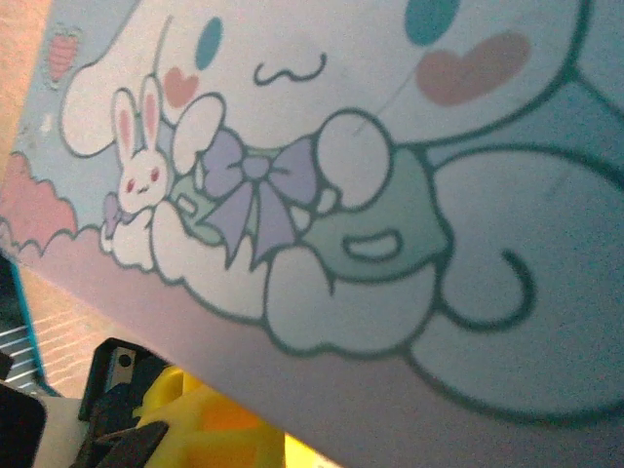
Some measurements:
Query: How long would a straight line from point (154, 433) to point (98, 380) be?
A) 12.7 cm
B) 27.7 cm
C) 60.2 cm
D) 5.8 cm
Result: A) 12.7 cm
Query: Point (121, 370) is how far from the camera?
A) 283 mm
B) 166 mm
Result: B) 166 mm
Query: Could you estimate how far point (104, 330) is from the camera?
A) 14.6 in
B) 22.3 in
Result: A) 14.6 in
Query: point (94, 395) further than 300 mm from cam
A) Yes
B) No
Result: B) No
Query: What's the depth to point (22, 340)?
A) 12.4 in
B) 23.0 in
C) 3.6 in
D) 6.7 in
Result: B) 23.0 in
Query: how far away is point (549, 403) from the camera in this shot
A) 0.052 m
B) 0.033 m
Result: B) 0.033 m
